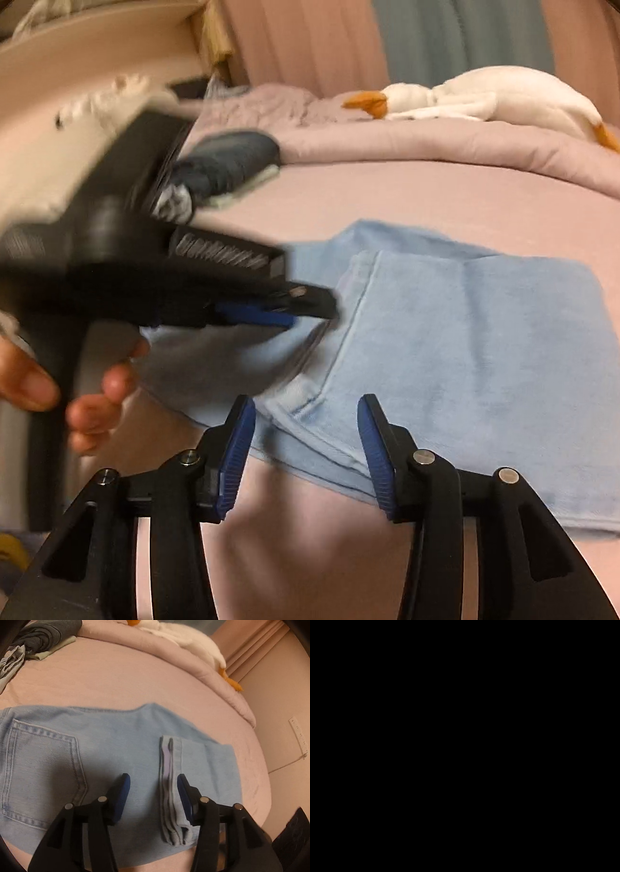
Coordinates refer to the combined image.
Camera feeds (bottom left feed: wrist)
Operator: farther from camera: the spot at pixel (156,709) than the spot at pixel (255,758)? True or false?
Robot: False.
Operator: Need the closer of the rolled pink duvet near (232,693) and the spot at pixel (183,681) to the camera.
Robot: The spot at pixel (183,681).
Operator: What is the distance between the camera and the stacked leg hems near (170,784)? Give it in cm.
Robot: Roughly 13.7 cm.
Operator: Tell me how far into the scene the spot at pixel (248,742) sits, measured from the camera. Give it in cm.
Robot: Roughly 43.7 cm.
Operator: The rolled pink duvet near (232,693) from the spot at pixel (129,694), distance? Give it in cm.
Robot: Roughly 60.4 cm.
